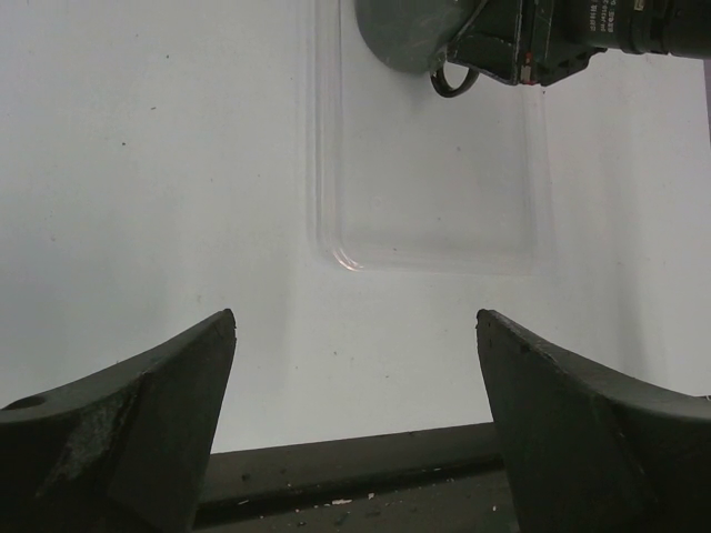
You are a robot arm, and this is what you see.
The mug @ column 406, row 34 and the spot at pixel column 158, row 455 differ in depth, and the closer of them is the spot at pixel column 158, row 455.
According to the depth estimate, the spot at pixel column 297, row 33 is 327 millimetres from the camera.
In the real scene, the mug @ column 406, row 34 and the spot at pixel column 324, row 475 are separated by 332 millimetres, point to point.
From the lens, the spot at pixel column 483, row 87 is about 423 millimetres away.
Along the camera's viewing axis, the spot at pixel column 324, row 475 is 307 millimetres out.
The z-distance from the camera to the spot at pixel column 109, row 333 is 249 millimetres.
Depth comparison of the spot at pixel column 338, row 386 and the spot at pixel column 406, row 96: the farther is the spot at pixel column 406, row 96.
